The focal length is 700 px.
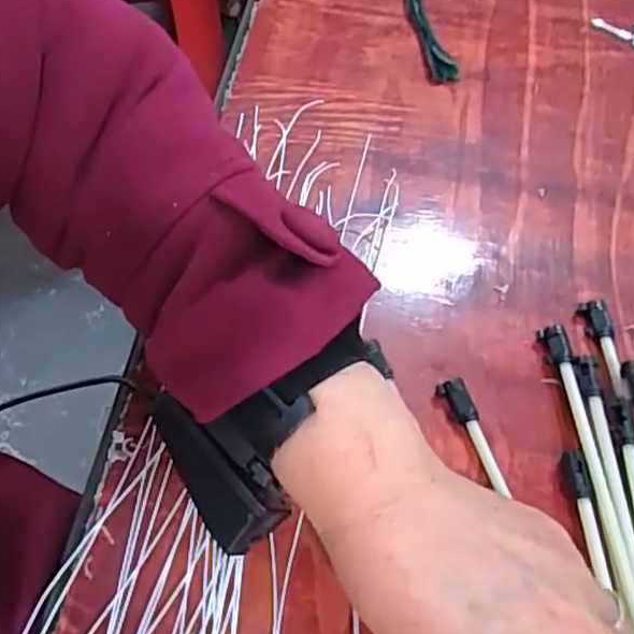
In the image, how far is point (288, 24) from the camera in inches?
19.98

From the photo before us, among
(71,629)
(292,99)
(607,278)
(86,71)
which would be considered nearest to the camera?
(86,71)

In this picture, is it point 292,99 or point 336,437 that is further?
point 292,99

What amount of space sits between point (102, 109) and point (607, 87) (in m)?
0.390

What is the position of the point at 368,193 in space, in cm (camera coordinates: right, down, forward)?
(3.0, -7.6, 42.9)

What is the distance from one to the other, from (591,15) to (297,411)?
45.0cm

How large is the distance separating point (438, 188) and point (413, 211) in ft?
0.091

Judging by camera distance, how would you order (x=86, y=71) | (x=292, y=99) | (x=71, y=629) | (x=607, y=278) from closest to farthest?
(x=86, y=71), (x=71, y=629), (x=607, y=278), (x=292, y=99)

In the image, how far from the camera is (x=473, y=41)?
517 millimetres

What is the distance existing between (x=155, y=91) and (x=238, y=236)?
64 mm

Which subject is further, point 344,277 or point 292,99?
point 292,99

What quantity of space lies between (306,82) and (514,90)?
14.7 centimetres

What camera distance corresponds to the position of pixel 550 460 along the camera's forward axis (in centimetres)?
35.9

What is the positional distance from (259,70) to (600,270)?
0.845 feet

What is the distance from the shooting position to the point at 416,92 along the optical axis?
48.4 cm

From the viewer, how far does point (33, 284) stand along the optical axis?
1.117 metres

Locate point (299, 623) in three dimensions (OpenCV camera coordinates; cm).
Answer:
(-0.9, 13.3, 30.9)

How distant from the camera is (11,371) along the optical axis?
40.80 inches

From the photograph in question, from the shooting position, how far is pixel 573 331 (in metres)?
0.401

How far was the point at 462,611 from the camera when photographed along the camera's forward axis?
9.45 inches

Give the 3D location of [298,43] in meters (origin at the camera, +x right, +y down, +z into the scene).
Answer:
(-0.015, -0.197, 0.496)

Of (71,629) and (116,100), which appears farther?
(71,629)

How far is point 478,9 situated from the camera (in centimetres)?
53.5
